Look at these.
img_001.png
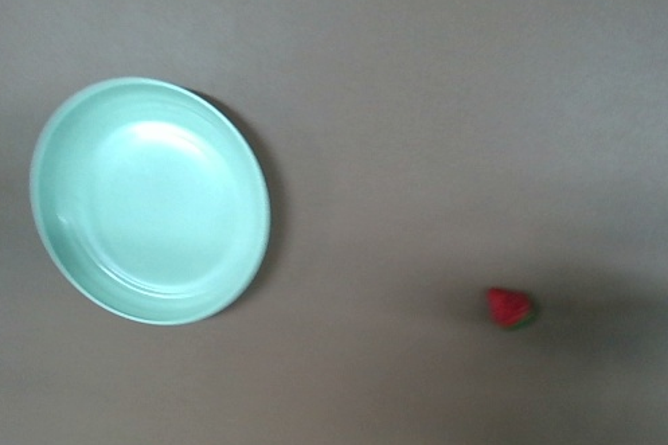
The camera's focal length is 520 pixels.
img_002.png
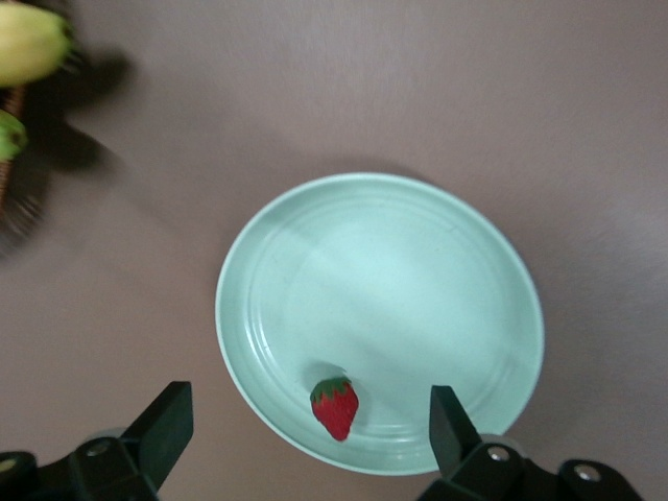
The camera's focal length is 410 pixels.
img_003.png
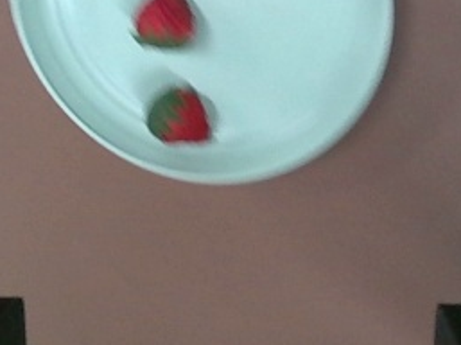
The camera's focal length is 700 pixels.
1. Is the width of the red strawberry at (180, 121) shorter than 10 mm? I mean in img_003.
nope
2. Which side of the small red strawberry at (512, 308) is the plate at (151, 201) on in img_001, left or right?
left
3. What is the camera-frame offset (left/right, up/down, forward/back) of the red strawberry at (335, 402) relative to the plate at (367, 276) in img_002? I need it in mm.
21 left, 84 down, 12 forward
